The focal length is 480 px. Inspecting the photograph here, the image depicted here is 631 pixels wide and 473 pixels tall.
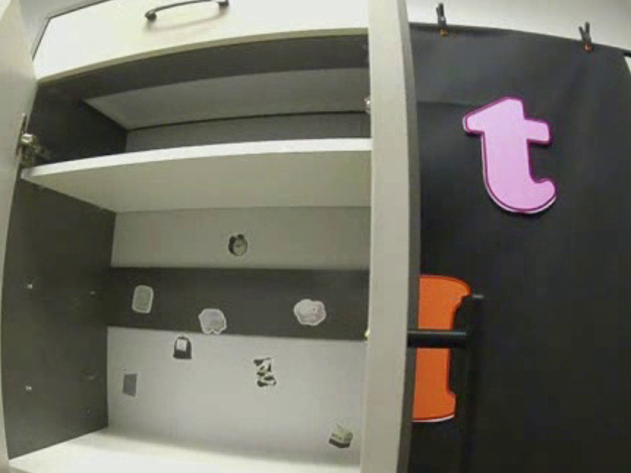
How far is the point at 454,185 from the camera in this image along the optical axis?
34.72 inches

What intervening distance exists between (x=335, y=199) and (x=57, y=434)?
60.5 cm

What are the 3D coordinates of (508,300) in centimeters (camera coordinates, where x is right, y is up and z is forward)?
(36.1, -12.6, 81.4)

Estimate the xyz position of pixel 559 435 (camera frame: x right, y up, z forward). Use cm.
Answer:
(47.2, -40.6, 72.6)

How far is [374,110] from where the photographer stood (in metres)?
0.20

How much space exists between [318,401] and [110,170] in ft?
1.63

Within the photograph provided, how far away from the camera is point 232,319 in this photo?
2.418 feet

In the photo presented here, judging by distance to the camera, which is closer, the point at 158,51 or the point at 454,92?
the point at 158,51

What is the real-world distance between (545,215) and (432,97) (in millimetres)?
358

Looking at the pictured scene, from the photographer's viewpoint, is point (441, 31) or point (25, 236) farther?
point (441, 31)

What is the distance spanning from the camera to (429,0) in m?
1.25

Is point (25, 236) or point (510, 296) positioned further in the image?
point (510, 296)

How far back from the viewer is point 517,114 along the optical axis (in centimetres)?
89.9

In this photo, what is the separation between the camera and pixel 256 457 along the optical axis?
2.215ft

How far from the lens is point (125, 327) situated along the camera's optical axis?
0.76 m

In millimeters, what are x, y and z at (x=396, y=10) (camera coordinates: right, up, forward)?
(41, 130, 210)

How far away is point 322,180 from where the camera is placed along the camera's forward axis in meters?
0.59

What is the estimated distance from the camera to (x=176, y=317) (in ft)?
2.46

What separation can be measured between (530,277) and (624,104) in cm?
54.0

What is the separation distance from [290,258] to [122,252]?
12.08 inches

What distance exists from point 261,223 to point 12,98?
0.44 metres
